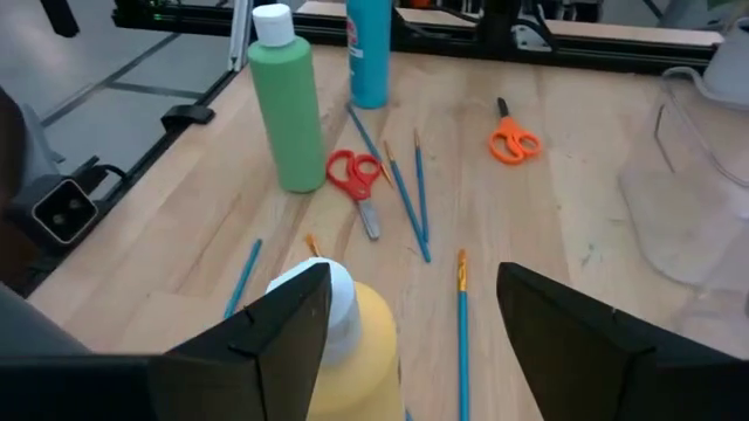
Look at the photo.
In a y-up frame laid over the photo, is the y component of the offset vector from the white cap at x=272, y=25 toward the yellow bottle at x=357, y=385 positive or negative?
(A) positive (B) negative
B
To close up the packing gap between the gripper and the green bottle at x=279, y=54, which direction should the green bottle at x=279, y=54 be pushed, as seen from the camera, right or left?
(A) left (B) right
B
